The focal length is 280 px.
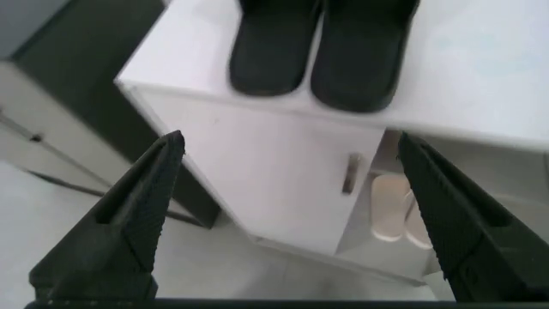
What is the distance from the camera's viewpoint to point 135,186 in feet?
0.316

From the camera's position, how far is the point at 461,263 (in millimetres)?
86

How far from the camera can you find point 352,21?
0.305 meters

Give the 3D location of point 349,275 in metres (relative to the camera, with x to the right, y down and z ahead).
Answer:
(0.262, 0.413, 0.949)

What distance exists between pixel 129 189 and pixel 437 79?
32.6 cm

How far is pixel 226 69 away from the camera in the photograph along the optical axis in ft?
1.074

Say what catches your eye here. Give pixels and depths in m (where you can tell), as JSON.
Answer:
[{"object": "handle", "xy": [351, 174]}, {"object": "black slippers", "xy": [322, 43], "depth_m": 0.309}]

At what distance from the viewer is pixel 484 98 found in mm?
285

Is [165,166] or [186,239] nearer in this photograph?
[165,166]

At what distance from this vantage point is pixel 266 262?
101.7cm

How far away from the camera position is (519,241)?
0.073 meters

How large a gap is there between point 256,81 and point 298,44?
0.226ft

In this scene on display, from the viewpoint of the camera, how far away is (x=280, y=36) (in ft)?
1.060

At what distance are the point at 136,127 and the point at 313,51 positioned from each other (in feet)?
1.386

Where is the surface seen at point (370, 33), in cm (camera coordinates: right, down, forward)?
(10.4, -12.9, 29.6)

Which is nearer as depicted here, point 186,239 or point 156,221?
point 156,221

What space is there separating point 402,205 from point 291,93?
0.494 metres

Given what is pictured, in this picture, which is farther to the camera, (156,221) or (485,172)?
(485,172)
